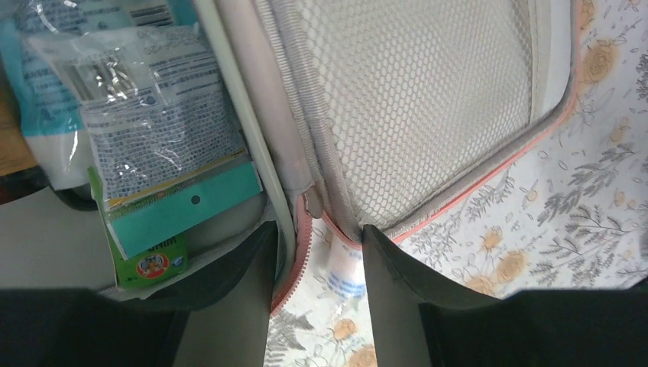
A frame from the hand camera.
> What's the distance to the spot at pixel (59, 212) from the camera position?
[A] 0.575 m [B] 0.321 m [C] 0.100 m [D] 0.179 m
D
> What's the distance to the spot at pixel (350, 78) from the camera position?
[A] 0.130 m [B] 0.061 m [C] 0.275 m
A
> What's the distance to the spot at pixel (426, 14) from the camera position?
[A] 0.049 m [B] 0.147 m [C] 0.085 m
B
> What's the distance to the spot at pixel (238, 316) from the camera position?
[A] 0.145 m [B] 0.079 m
B
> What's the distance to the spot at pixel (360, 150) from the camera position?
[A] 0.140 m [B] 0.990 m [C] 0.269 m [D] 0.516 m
A
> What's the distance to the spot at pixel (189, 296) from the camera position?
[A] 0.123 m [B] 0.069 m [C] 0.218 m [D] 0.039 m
B
